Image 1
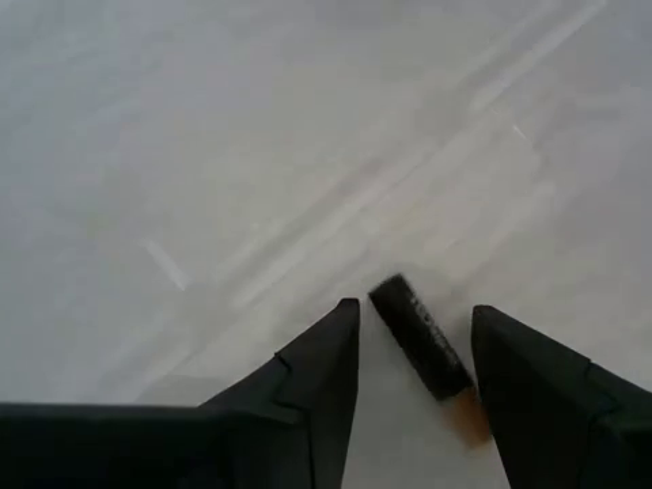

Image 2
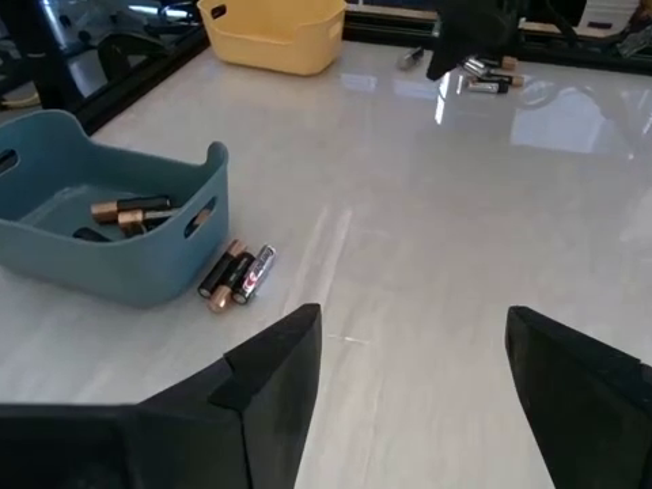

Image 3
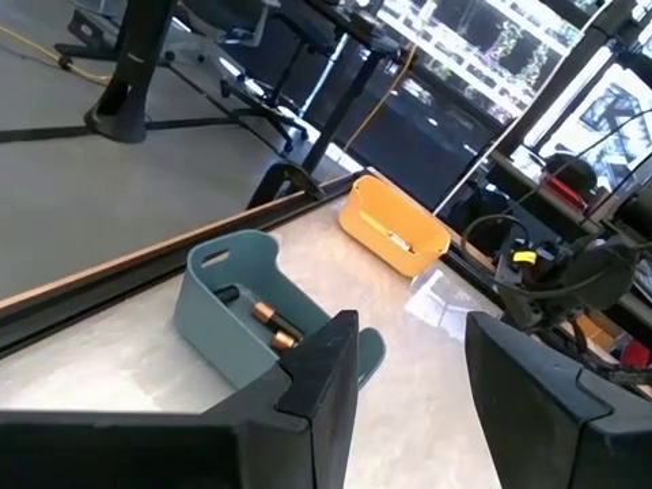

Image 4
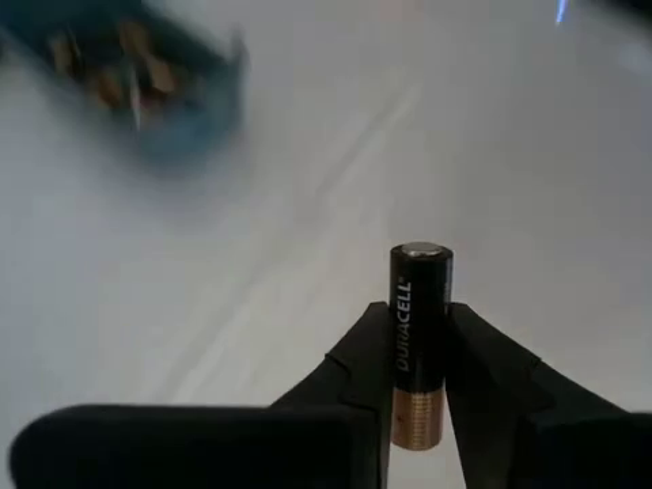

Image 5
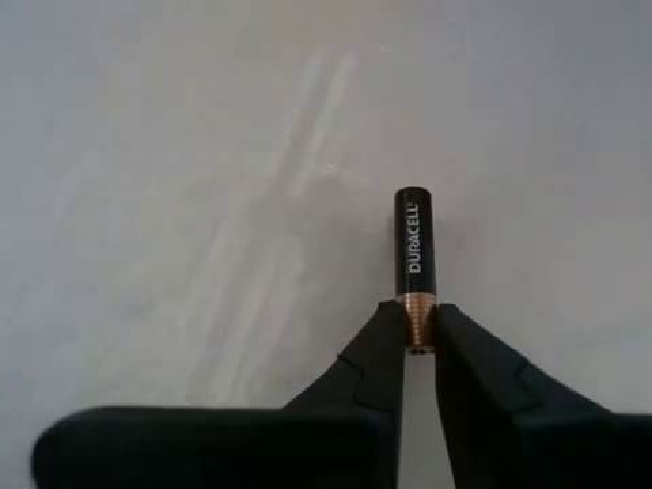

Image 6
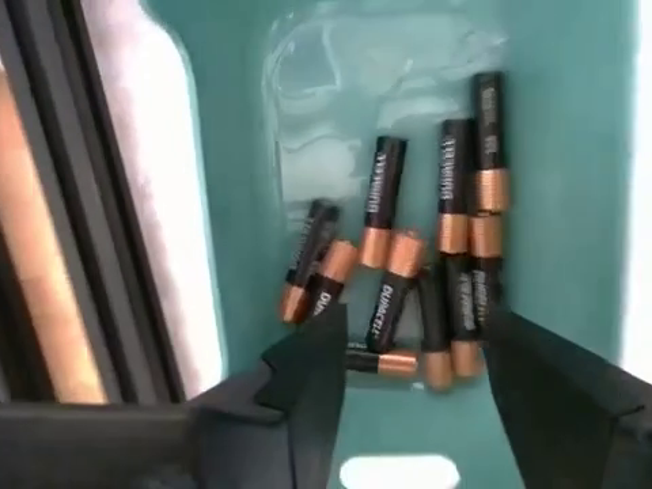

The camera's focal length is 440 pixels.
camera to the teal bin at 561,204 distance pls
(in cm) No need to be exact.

15 cm.

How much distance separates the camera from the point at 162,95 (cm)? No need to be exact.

16 cm.

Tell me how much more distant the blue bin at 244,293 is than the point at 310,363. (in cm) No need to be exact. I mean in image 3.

32 cm.

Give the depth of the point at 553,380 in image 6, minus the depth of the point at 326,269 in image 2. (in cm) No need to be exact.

-21 cm.

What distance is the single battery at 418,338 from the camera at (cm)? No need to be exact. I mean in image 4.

9 cm.

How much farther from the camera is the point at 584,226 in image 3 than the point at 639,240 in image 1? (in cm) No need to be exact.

75 cm.

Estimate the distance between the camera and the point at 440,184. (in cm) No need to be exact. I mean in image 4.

34 cm.

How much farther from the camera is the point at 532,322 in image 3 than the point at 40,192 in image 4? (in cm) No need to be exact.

20 cm.

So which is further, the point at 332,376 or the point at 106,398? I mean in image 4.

The point at 106,398.

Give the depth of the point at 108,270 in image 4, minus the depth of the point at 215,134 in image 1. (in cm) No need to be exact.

17 cm.

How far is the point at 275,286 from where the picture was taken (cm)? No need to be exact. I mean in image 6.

16 cm.

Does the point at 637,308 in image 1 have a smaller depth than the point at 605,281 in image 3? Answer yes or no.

Yes.

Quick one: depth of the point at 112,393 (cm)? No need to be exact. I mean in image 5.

11 cm.

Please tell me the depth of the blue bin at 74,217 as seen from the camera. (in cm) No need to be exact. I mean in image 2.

32 cm.

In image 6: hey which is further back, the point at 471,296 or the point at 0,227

The point at 0,227.

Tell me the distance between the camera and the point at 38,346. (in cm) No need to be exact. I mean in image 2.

24 cm.

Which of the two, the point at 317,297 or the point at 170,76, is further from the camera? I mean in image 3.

The point at 170,76.

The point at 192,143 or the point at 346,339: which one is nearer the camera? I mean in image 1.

The point at 346,339.

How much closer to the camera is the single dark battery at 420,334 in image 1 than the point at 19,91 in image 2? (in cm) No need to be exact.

221 cm.

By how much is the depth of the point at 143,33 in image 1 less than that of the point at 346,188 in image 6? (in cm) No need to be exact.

4 cm.

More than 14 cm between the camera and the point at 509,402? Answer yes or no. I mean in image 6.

No.

